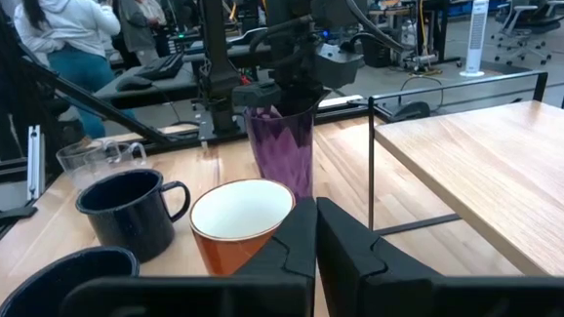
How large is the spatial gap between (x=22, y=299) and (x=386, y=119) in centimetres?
36.1

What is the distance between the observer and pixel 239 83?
67.9cm

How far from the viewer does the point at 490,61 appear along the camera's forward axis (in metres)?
3.717

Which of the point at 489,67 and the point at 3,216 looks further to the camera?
the point at 489,67

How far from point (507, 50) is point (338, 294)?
16.504 feet

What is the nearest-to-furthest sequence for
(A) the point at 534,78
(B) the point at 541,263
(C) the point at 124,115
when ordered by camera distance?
(B) the point at 541,263, (A) the point at 534,78, (C) the point at 124,115

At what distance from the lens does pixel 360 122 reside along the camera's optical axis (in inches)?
29.64

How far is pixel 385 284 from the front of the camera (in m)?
0.051

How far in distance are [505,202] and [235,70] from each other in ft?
1.847

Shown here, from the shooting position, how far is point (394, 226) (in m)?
0.409

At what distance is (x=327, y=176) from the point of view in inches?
21.41

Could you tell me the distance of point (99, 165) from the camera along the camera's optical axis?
1.884ft

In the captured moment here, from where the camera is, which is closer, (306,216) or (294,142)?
(306,216)

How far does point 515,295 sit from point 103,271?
34.5 centimetres

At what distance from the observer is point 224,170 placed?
2.003ft

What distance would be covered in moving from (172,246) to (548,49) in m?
5.148

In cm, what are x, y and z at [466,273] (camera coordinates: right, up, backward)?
(19.6, -12.2, -33.0)

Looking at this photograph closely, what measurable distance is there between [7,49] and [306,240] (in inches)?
29.83

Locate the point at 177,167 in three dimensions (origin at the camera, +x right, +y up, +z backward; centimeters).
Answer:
(-21.1, -1.8, -64.5)

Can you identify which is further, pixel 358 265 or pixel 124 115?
pixel 124 115

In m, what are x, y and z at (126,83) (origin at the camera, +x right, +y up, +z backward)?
(-0.547, 0.265, -1.125)

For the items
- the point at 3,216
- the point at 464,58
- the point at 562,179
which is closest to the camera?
the point at 562,179

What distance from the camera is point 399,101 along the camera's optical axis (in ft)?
1.080
